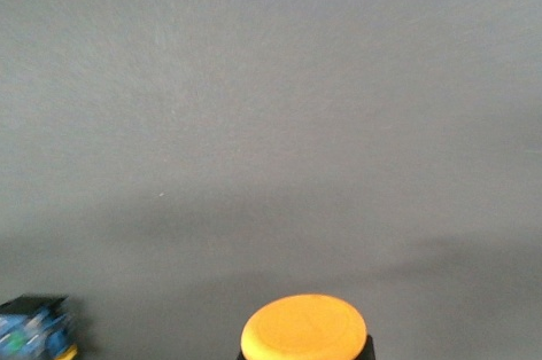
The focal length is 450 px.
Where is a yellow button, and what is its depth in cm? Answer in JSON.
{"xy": [301, 335], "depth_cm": 13.5}
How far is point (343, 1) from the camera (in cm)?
21.7
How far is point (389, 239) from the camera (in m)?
0.248
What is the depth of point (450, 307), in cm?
25.6
